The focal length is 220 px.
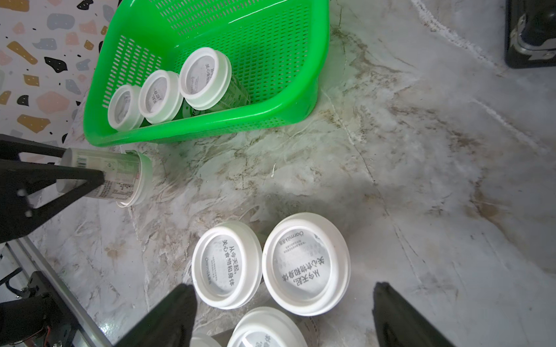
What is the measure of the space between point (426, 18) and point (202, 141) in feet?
1.099

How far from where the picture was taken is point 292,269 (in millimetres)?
182

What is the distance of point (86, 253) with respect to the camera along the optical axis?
42.7 cm

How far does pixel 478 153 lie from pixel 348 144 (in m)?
0.118

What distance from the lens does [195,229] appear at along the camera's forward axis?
1.060 feet

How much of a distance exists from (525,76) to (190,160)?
16.09 inches

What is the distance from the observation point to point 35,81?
55.8 centimetres

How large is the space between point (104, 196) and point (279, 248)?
0.227m

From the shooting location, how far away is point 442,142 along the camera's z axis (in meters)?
0.211

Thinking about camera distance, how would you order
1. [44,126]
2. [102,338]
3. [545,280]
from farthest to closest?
1. [44,126]
2. [102,338]
3. [545,280]

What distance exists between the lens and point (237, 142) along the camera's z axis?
0.325 m

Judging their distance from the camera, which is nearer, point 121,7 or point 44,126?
point 121,7

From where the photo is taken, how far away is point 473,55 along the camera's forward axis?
215 millimetres

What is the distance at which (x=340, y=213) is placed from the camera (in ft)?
0.786

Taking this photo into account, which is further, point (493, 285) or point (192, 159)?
point (192, 159)

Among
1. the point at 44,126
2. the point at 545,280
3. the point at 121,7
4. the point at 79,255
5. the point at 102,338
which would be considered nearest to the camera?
the point at 545,280

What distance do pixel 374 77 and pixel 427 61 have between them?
55 mm

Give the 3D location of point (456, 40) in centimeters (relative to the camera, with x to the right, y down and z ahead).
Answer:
(18.9, -13.2, 22.5)

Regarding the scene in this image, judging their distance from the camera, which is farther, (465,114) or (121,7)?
(121,7)

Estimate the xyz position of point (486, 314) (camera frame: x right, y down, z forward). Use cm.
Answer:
(16.7, 10.5, 17.3)

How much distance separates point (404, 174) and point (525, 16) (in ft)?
0.481

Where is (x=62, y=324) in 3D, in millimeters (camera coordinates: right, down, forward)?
(-370, 242, 394)

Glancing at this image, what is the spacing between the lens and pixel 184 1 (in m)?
0.366
